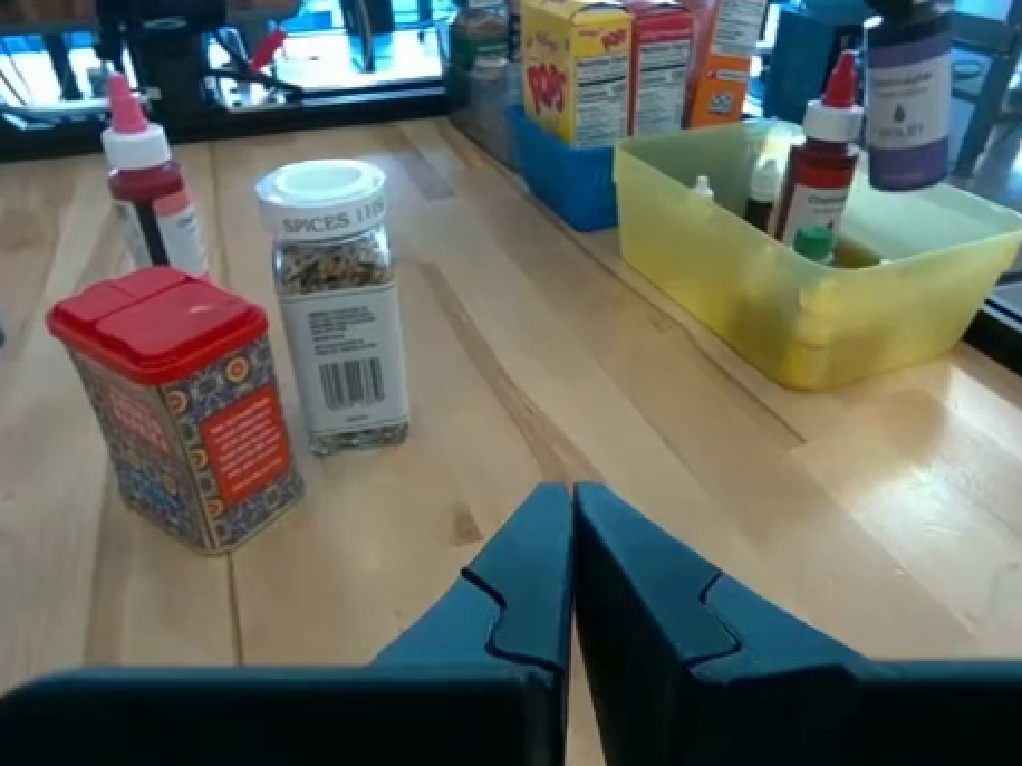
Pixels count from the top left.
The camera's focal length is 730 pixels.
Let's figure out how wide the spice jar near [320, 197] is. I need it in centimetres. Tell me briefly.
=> Maybe 4.1 centimeters.
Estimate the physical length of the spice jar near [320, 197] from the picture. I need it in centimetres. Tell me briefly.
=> I make the spice jar near [320, 197] about 11.1 centimeters.
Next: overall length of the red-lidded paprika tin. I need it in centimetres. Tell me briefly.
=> 9.8 centimeters or so.
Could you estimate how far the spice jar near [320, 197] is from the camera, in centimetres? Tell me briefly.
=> It's 24.1 centimeters away.
